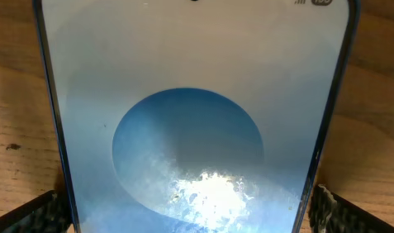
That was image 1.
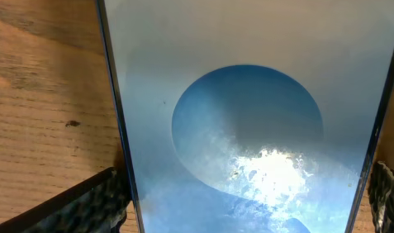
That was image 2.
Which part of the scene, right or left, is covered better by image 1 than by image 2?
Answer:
Right.
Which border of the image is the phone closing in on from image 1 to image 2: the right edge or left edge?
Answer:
Right edge.
